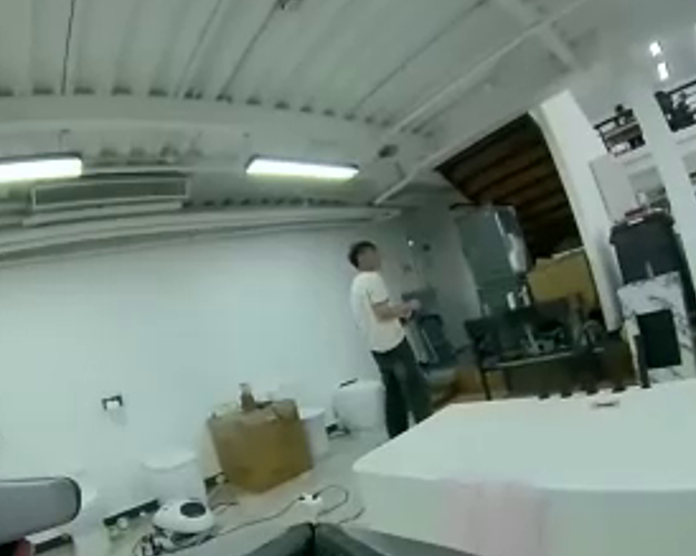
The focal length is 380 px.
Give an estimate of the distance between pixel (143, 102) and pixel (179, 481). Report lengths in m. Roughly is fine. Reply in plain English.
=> Estimated: 2.7 meters.
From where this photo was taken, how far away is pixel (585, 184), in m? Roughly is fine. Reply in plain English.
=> Depth: 3.8 meters.
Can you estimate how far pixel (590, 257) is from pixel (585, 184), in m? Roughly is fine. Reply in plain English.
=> Close to 0.9 meters.
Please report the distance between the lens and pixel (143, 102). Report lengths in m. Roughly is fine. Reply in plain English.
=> It's roughly 2.2 meters from the lens.
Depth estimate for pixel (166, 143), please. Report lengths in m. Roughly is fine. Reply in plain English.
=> Its depth is about 2.9 meters.
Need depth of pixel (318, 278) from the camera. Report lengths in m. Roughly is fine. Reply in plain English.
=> Somewhere near 4.9 meters.
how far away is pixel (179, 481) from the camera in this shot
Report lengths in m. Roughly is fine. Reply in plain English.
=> 2.5 meters or so.
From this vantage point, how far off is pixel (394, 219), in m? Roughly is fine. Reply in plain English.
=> Depth: 6.2 meters.
